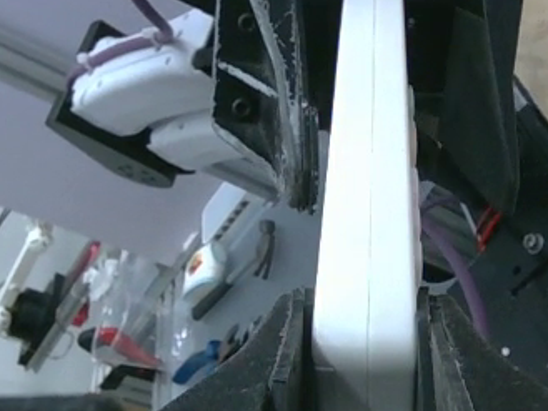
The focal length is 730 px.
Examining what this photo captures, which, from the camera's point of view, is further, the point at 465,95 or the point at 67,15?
the point at 67,15

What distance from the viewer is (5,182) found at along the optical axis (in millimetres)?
984

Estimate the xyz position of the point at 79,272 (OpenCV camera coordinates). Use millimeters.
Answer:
(-402, 136, 1614)

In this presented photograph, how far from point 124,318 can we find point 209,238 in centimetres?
13.6

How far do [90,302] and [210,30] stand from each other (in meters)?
1.11

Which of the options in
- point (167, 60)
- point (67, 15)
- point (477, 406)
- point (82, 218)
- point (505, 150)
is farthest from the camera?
point (82, 218)

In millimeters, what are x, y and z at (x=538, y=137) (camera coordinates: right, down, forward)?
(187, -48, 489)

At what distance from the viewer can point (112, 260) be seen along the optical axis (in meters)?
1.42

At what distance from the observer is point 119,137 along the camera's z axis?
58.5cm

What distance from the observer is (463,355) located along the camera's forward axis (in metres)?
0.10

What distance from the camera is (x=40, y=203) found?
101.9 cm

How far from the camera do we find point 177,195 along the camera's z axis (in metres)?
1.01

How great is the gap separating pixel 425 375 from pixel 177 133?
50.1 cm

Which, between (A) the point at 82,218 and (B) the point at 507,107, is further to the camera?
(A) the point at 82,218

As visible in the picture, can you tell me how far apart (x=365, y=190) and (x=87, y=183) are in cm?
88.1

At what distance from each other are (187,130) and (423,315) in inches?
18.37

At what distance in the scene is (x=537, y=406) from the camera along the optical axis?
3.3cm

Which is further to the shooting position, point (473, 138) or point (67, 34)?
point (67, 34)

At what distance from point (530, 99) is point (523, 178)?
7.2 cm

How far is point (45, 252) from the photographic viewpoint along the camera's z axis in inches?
62.24

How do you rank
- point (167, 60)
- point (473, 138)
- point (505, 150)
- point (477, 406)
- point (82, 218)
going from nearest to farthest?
1. point (477, 406)
2. point (505, 150)
3. point (473, 138)
4. point (167, 60)
5. point (82, 218)

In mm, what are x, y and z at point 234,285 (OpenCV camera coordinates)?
(-41, 88, 837)

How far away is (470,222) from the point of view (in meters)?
0.52
